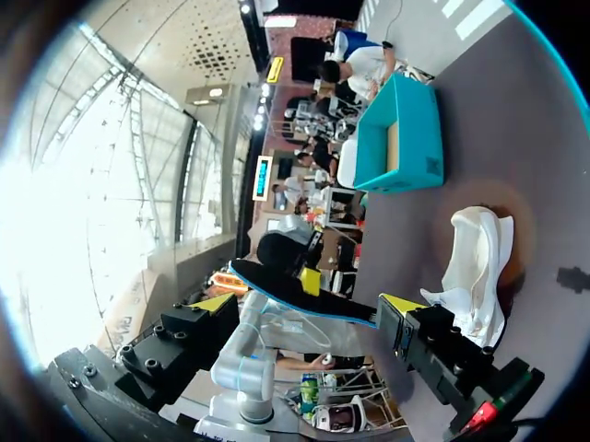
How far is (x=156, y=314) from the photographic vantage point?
11.607ft

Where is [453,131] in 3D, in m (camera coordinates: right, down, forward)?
(0.353, -0.233, 0.333)

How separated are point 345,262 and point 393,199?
214.3 centimetres

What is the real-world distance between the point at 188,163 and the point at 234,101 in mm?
2573

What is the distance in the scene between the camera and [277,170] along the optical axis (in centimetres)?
705.2

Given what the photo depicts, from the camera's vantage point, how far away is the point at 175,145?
4.591 meters

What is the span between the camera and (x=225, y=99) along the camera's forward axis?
510.0 centimetres

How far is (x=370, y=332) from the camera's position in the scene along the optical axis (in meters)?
0.708

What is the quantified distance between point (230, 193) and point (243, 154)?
1.647 metres

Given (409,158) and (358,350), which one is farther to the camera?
(358,350)

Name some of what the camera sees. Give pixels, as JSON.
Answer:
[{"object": "insole", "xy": [276, 282]}, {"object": "shoe", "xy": [475, 268]}]

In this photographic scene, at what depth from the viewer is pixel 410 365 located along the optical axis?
0.064 meters

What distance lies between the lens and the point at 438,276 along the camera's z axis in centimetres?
38.1

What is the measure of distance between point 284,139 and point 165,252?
5617 millimetres

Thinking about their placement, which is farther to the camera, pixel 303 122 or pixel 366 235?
pixel 303 122

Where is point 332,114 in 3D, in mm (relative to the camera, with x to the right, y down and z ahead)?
(478, -2221, 3374)

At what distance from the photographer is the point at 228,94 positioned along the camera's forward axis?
5.010 metres
